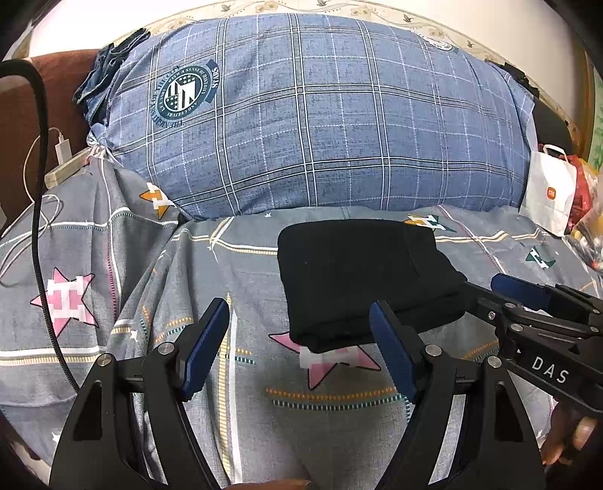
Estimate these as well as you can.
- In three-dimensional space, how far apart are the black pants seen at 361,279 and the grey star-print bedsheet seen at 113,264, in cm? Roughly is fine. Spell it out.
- thirty-two centimetres
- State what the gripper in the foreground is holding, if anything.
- The gripper's jaws are open and don't appear to be holding anything.
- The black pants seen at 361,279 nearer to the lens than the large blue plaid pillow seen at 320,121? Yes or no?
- yes
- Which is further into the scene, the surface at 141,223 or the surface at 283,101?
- the surface at 283,101
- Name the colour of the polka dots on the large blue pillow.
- No polka dots; it's plaid
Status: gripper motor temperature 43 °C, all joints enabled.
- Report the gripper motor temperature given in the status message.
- 43 °C
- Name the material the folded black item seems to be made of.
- Fabric
